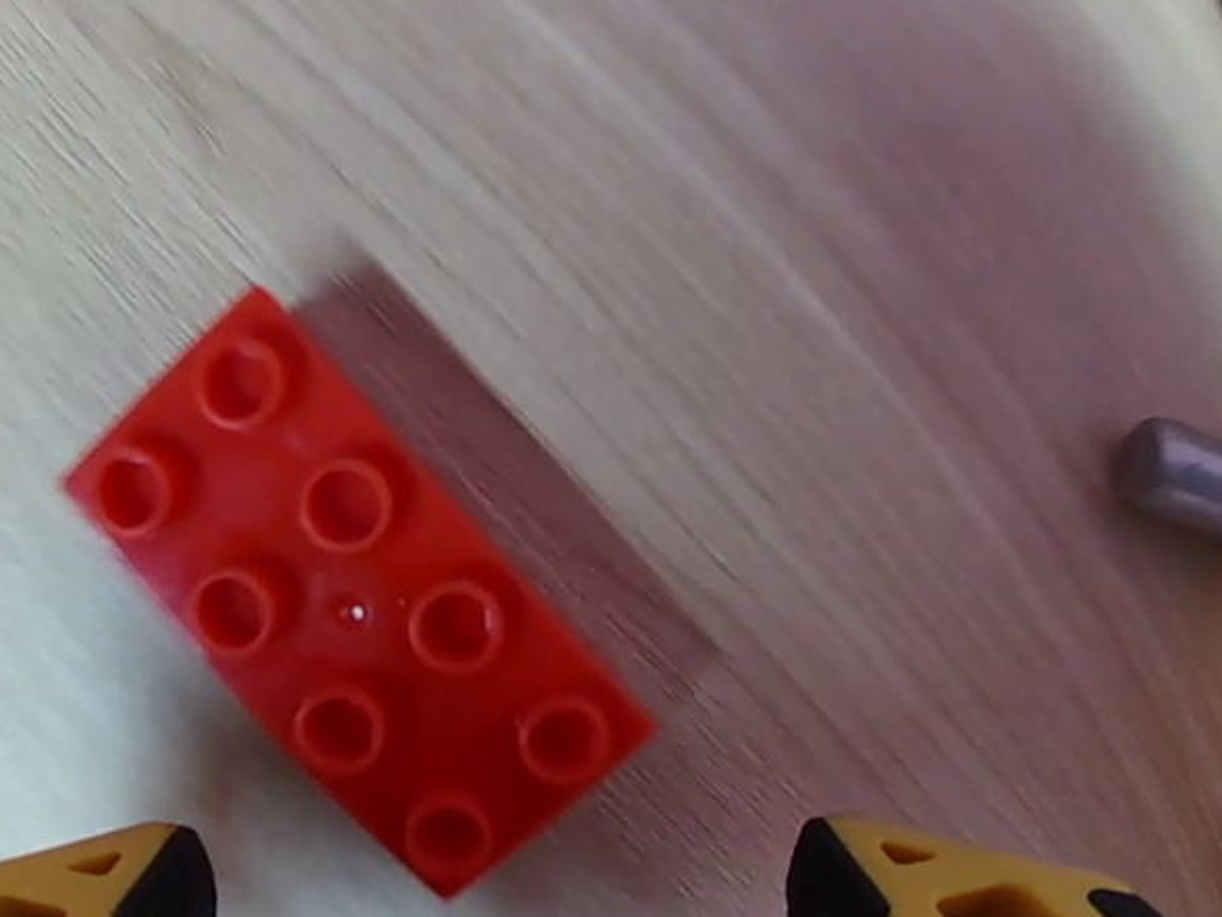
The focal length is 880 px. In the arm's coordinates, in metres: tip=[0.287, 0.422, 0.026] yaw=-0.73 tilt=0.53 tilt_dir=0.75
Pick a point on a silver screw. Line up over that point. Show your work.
Silver screw: at (1202, 481)
Going straight down, the gripper lands at: (507, 875)
Offset right in the image ≈ 0.106 m
Offset up in the image ≈ 0.042 m
Image right, in the arm's axes = (cos(yaw), sin(yaw)) = (cos(-0.73), sin(-0.73)) = (0.745, -0.667)
Image up, in the arm's axes = (-sin(yaw), cos(yaw)) = (0.667, 0.745)
Move = offset right * image right + offset up * image up = 0.106 * (0.745, -0.667) + 0.042 * (0.667, 0.745) = (0.107, -0.039) m
New position = tip + move = (0.287, 0.422) + (0.107, -0.039) = (0.394, 0.383) m
Length of the move = sqrt(0.107^2 + (-0.039)^2) = 0.114 m
Lined up already (within 0.02 m)? 0.114 >= 0.02, so no
